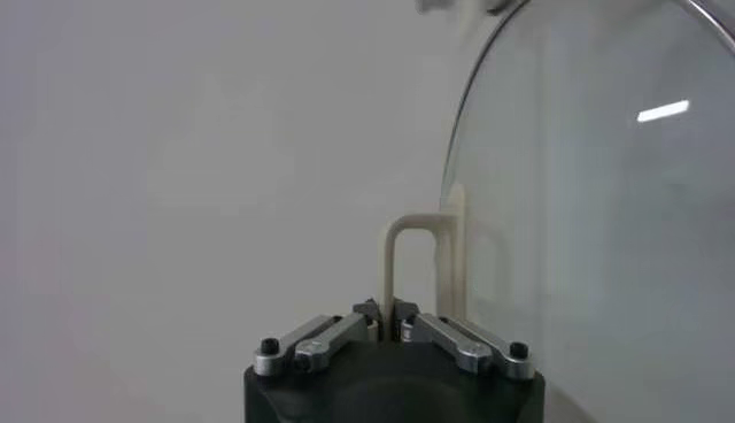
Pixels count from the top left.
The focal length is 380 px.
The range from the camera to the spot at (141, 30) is 0.657 metres.
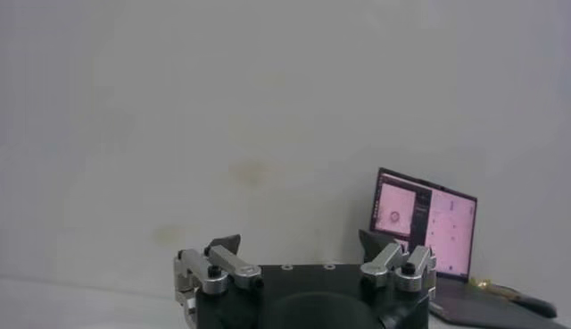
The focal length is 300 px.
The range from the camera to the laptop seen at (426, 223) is 0.799 metres.
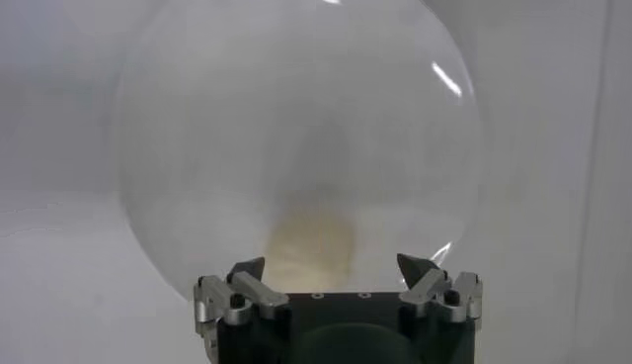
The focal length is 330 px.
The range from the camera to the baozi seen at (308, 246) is 0.299 metres.
